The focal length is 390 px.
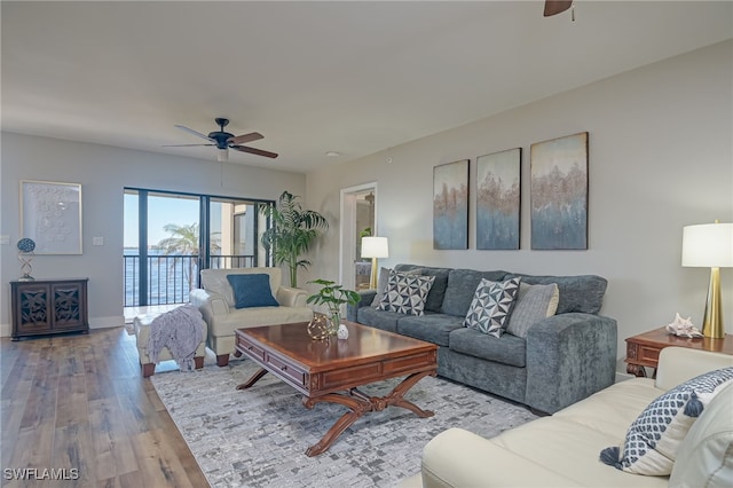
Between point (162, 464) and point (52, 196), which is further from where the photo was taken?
point (52, 196)

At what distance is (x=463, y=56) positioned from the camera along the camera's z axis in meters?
2.88

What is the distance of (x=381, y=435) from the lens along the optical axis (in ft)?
7.83

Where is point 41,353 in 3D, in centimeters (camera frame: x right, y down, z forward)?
(-340, 115, 411)

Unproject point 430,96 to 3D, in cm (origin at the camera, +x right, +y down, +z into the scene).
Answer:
(59, -137, 364)

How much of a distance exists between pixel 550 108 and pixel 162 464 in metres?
4.03

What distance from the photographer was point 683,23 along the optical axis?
2465 mm

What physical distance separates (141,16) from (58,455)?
256 cm

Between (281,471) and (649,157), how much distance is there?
132 inches

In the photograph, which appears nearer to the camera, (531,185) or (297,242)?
(531,185)

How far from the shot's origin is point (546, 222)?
3.65 meters

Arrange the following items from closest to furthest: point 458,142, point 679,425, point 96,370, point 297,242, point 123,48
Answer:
1. point 679,425
2. point 123,48
3. point 96,370
4. point 458,142
5. point 297,242

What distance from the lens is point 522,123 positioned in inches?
154

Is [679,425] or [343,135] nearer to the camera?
[679,425]

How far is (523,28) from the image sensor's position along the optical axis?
2510 millimetres

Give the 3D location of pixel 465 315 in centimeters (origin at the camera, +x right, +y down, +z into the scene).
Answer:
(96, 70, 382)

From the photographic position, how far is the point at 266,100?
12.4 ft

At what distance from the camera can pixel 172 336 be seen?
3.54 m

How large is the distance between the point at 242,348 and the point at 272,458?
1161 millimetres

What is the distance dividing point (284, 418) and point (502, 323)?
1.76 meters

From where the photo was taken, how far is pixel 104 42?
2.70 meters

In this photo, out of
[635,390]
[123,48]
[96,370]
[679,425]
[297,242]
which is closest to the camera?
[679,425]

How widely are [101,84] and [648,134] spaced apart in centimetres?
452
